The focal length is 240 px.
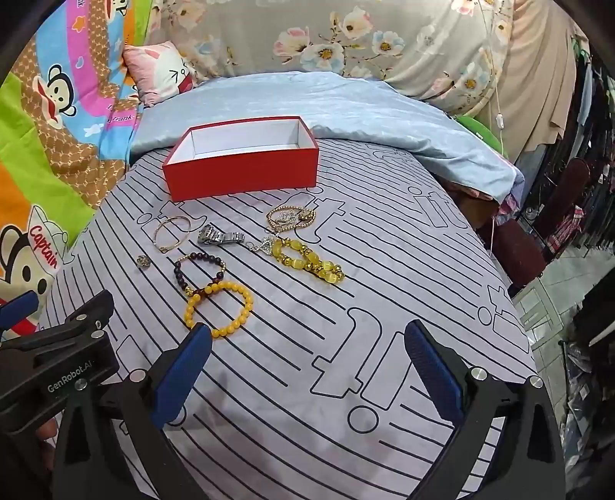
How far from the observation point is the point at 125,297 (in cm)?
21.1

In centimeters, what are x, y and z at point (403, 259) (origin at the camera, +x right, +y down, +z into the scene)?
(11.4, 0.1, 27.1)

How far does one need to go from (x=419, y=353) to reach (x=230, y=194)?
1.058 feet

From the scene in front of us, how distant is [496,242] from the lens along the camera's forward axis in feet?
2.386

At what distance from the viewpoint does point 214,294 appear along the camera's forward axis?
229 mm

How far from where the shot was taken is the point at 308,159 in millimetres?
317

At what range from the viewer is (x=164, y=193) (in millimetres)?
337

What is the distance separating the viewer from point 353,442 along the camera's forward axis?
0.474 feet

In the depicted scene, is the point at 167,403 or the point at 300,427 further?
the point at 300,427

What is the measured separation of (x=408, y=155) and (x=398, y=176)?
0.160 metres

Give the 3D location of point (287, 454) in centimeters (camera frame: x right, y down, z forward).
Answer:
(-1.6, 14.9, 13.6)

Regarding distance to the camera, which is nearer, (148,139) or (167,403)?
(167,403)

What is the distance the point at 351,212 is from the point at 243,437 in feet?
0.957

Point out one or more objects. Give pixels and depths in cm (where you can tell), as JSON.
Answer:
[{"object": "open red box", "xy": [242, 174], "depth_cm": 31.0}, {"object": "small ring", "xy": [143, 262]}, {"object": "orange bead bracelet", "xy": [219, 307]}, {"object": "gold chain", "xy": [290, 218]}, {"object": "dark bead bracelet", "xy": [199, 275]}, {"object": "yellow stone bracelet", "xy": [311, 262]}]

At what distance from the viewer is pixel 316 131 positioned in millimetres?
473

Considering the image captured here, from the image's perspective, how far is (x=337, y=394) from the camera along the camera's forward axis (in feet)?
0.564

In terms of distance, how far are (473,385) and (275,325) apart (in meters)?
0.177

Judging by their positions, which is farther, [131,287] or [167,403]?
[131,287]
